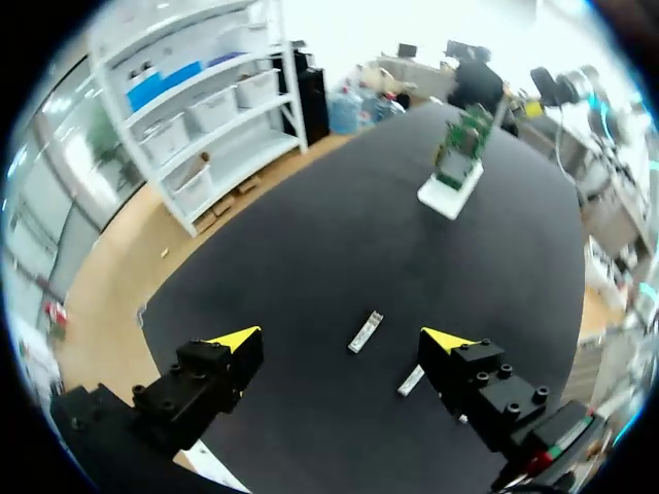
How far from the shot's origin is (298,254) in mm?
314

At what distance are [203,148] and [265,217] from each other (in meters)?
1.550

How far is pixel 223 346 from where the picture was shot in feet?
0.234

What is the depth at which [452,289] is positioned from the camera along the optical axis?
271 mm

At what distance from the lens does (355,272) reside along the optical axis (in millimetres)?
295

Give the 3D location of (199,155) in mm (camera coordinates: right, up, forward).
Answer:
(-863, 588, 1030)

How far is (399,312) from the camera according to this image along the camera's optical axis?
0.855ft

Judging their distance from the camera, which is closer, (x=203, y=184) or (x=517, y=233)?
(x=517, y=233)

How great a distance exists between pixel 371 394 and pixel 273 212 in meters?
0.318

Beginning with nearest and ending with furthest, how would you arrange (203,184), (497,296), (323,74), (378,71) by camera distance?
(497,296) < (203,184) < (323,74) < (378,71)

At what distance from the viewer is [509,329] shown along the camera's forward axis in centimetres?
22.7

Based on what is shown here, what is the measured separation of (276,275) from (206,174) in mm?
1235

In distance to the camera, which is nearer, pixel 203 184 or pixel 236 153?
pixel 203 184

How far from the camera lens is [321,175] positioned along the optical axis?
1.352ft

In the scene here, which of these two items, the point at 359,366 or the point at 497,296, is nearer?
the point at 359,366

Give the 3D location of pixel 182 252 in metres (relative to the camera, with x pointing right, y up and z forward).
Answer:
(-1.103, -0.007, 1.232)

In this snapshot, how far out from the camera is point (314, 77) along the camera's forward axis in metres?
1.323

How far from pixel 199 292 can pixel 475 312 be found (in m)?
0.407

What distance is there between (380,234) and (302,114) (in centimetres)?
164.7

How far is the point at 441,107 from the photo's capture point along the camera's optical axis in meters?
0.645

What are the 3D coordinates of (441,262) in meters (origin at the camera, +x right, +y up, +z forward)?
(0.150, -0.017, 0.296)

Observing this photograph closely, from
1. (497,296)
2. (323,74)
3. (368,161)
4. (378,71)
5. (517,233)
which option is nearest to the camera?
(497,296)

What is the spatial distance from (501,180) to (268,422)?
0.647 meters
